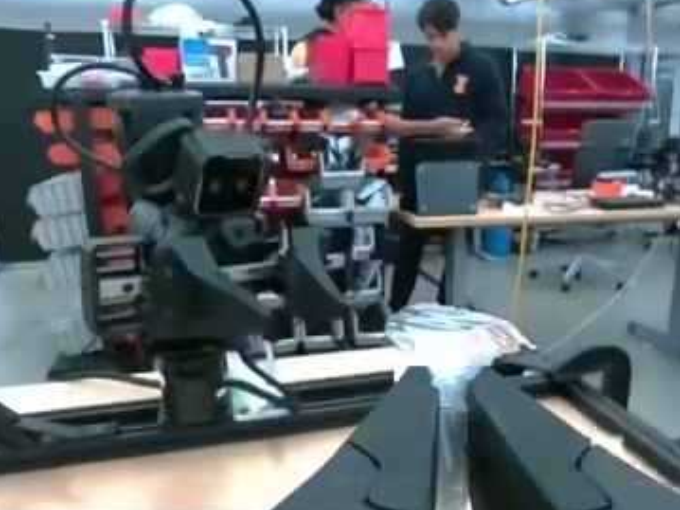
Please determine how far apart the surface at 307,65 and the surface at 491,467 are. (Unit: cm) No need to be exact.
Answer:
210 cm
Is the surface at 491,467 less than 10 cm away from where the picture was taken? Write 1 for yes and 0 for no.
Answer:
1
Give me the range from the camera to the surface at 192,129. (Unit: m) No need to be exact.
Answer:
0.41 m
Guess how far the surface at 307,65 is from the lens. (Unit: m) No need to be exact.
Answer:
2.07 m
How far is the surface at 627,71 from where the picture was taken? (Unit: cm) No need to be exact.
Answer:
474 cm
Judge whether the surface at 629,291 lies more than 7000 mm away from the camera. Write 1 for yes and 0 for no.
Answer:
0
